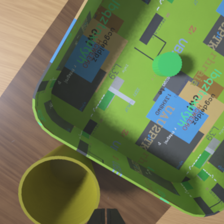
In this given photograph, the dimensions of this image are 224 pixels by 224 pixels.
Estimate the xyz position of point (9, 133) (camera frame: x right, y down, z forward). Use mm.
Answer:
(-134, 28, 277)

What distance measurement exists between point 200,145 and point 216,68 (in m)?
0.100

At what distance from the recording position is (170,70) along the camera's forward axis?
24.6 cm

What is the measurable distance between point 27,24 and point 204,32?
213 millimetres

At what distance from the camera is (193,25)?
265mm

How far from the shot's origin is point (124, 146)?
28.6cm

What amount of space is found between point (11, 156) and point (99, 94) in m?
0.142

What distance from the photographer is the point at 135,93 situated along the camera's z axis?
0.901 ft

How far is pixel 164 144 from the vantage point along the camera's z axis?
0.288 m

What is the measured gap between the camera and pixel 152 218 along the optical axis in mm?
309

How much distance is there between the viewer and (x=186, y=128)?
11.27 inches

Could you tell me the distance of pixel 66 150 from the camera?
23.7 centimetres

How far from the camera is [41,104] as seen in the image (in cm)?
22.4

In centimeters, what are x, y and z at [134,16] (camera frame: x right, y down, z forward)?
(2.6, -11.4, 25.9)

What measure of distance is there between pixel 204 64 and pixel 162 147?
117mm

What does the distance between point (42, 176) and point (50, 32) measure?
0.571 ft

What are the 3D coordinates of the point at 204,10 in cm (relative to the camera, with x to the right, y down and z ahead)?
(11.0, -12.1, 26.3)
